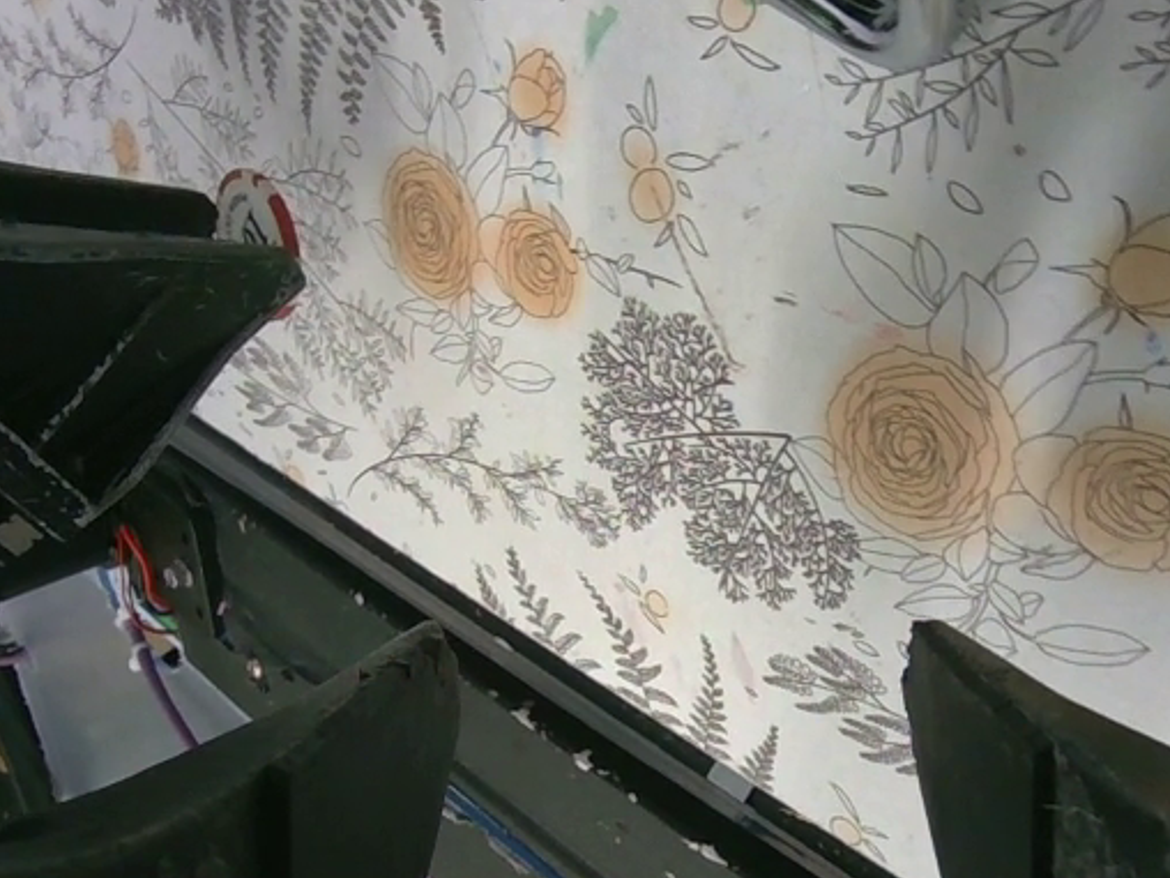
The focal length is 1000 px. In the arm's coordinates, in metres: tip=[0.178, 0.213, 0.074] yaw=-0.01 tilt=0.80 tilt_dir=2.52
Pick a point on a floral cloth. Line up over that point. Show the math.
Floral cloth: pixel (1081, 346)
Going straight down, the gripper lands at: (912, 486)
Offset right in the image ≈ 0.029 m
Offset up in the image ≈ 0.034 m
Image right, in the arm's axes = (cos(yaw), sin(yaw)) = (cos(-0.01), sin(-0.01)) = (1.000, -0.010)
Image up, in the arm's axes = (-sin(yaw), cos(yaw)) = (0.010, 1.000)
Move = offset right · image right + offset up · image up = 0.029 · (1.000, -0.010) + 0.034 · (0.010, 1.000) = (0.029, 0.034) m
Target = tip + move = (0.178, 0.213) + (0.029, 0.034) = (0.207, 0.247) m
Length of the move = √(0.029² + 0.034²) = 0.045 m
Lined up to begin with (within 0.02 m)? 0.045 ≥ 0.02, so no
